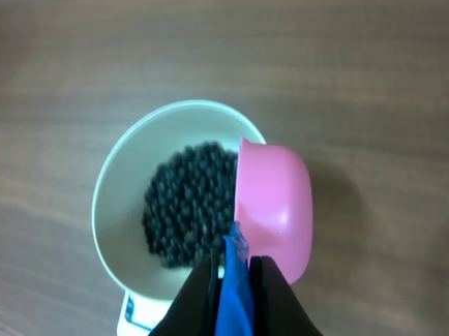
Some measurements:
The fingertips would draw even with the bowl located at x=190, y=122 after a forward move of 230 millimeters.
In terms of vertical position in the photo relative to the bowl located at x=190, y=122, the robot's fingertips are further down.
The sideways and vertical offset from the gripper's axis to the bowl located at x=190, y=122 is 47 millimeters left and 39 millimeters down.
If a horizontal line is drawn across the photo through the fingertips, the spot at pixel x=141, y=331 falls below it.
